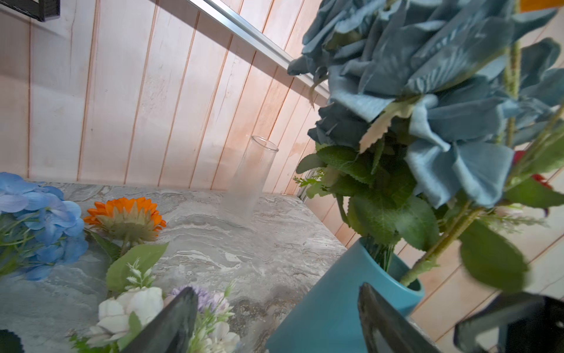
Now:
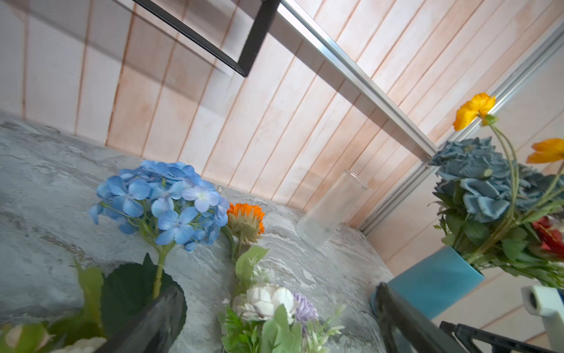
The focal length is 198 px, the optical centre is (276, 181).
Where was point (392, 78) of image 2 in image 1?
[286, 30]
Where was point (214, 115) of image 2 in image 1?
[64, 95]
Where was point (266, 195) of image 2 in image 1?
[181, 183]
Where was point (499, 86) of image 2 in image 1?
hidden
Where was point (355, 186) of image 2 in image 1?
[265, 150]
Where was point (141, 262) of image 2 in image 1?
out of view
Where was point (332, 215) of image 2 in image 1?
[250, 187]
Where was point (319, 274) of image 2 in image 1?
[245, 252]
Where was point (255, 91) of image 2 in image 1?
[116, 57]
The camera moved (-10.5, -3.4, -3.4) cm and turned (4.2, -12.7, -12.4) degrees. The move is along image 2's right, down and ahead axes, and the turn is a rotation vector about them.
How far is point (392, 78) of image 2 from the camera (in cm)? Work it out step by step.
Match in image 1: (286, 30)
Lens distortion: small, but non-square pixels can throw off triangulation
Depth by eye ≈ 52.8 cm
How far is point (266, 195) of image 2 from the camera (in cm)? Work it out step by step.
Match in image 1: (181, 183)
Lens distortion: small
Without the rotation = (181, 183) rotated by (-4.2, 12.7, 12.4) degrees = (230, 182)
Disparity in x = 230 - 266 = -36 px
Pixels from centre = 230 - 276 = -46 px
Depth = (focal length · move right - pixels from centre · move ahead) / disparity = (198 · (-10.5) - (-46) · (-3.4)) / (-36) = (-2079 - 156.4) / (-36) = -2235.4 / (-36) = 62.1 cm
